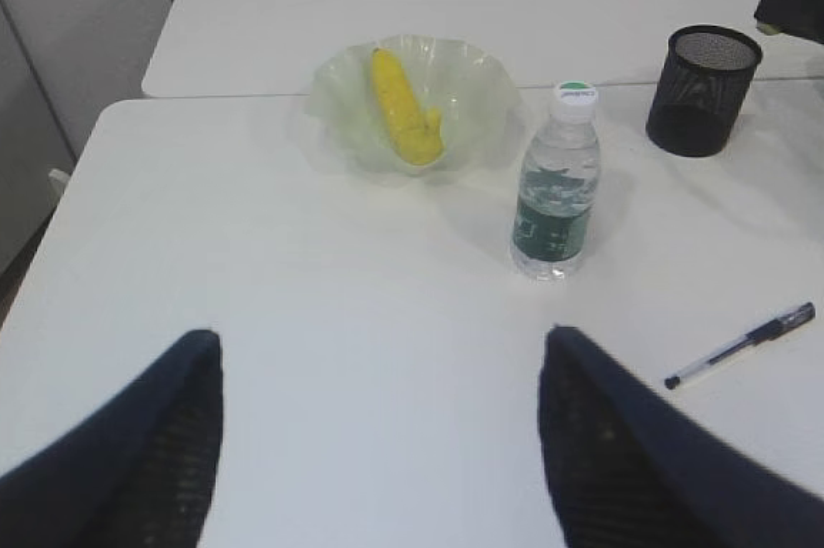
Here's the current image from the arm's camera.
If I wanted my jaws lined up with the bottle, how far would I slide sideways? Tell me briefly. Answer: I'd say 14.0 cm right.
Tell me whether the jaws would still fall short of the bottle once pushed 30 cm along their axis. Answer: yes
